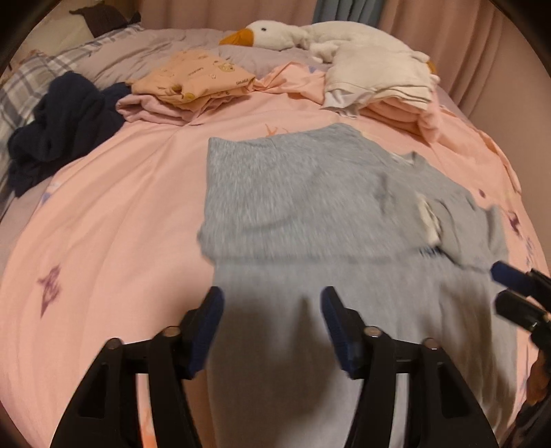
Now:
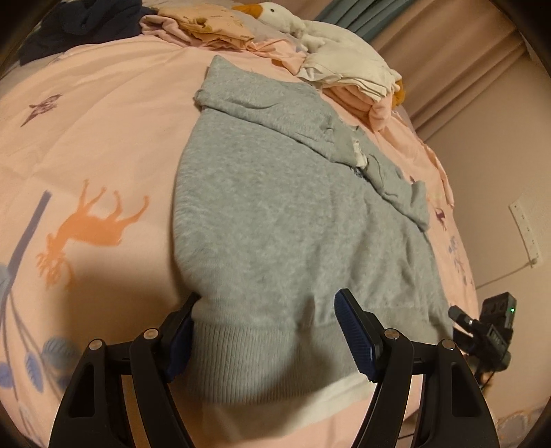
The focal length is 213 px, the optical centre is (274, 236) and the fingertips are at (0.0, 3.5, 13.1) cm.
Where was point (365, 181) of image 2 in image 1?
[440, 259]
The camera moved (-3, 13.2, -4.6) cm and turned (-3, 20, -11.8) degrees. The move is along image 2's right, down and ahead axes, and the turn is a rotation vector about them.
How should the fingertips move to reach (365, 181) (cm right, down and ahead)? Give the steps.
Same point in image 1: (440, 259)
Lens distortion: too large to triangulate
Depth by eye ~ 29.8 cm
Right of the camera ~ 14.0 cm
Down from the camera ~ -8.4 cm
From the fingertips = (right, down, depth) - fingertips = (14.0, -8.4, 29.8) - (0.0, 3.5, 13.1) = (14.0, -11.9, 16.7) cm
Between the fingers? no
